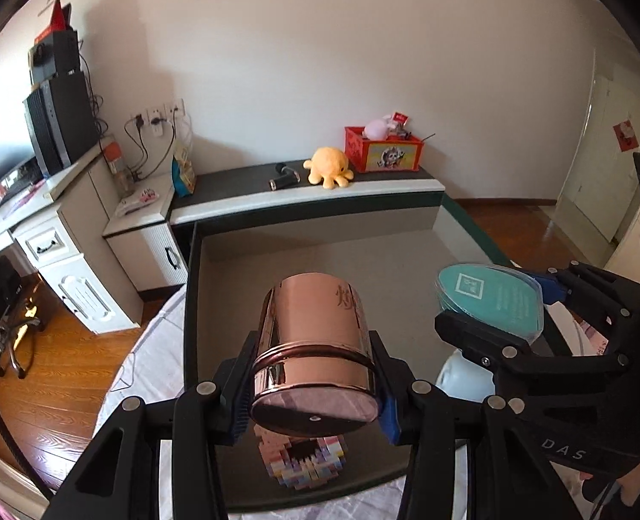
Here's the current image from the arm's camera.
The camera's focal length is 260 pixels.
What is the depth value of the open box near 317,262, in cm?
Approx. 27 centimeters
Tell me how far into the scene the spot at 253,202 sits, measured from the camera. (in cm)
Approx. 92 centimeters
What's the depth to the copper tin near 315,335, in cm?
Approx. 8 centimeters
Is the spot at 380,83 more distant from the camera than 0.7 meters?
Yes
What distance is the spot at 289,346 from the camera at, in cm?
Approx. 8 centimeters
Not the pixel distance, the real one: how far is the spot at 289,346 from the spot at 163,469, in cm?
Approx. 16 centimeters
